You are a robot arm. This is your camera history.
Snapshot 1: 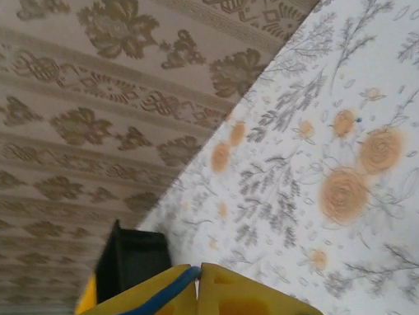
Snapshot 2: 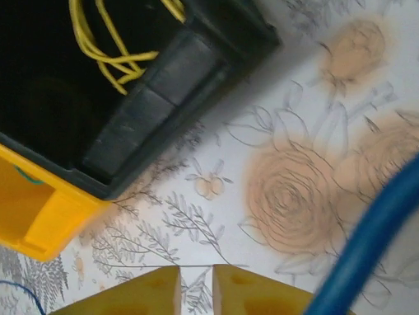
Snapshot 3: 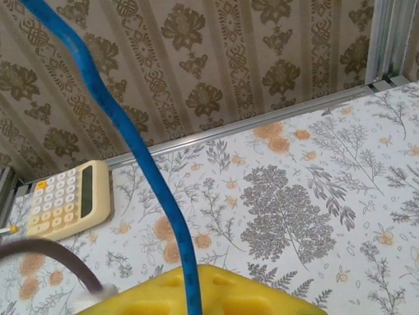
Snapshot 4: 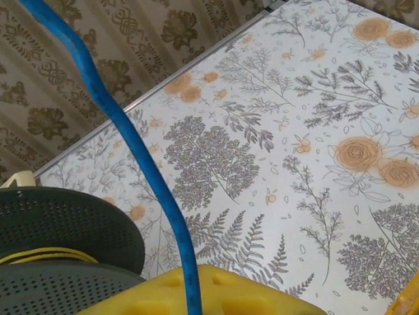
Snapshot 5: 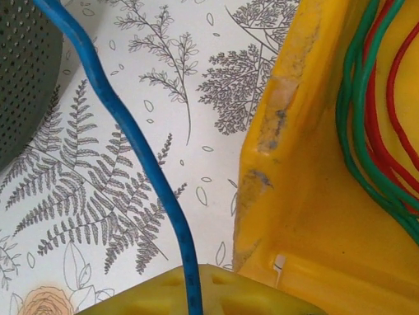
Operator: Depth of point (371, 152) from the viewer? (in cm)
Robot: 13.0
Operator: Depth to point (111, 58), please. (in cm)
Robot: 19.5
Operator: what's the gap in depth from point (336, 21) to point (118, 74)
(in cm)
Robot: 11.2
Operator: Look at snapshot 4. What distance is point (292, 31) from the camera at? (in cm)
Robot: 45.8
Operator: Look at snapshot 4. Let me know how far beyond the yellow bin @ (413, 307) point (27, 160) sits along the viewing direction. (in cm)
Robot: 40.5
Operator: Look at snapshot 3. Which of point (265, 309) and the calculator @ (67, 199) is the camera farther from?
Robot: calculator @ (67, 199)
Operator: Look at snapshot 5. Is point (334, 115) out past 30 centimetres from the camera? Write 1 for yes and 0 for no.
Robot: 0
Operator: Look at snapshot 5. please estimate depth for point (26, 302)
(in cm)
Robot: 17.1
